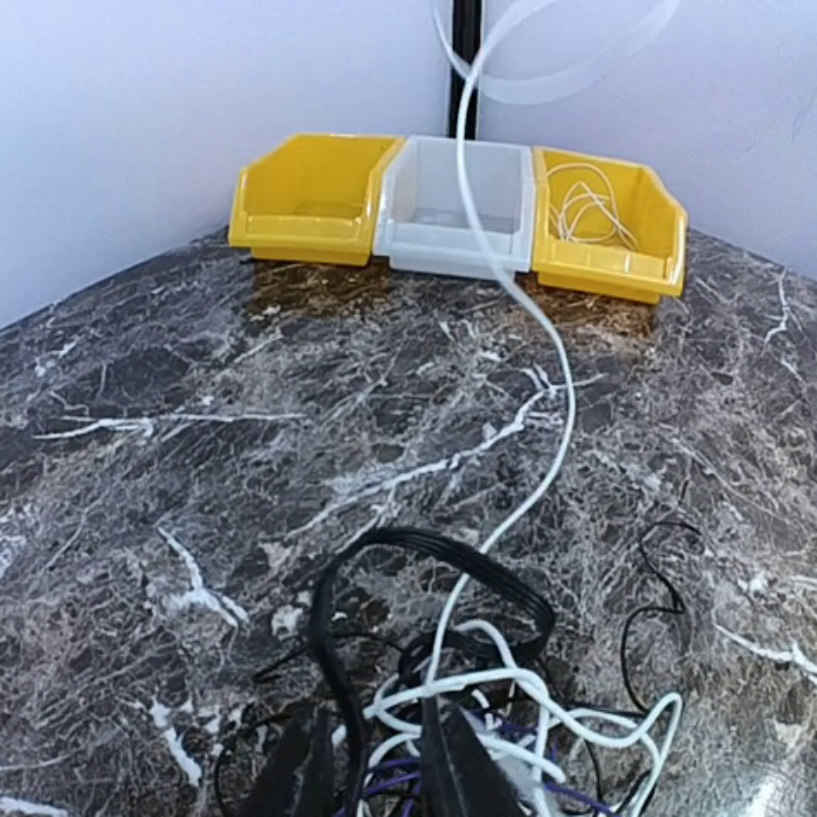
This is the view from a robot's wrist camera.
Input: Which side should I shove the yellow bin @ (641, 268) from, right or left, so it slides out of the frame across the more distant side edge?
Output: right
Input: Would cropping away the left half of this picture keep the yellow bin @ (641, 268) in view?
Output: yes
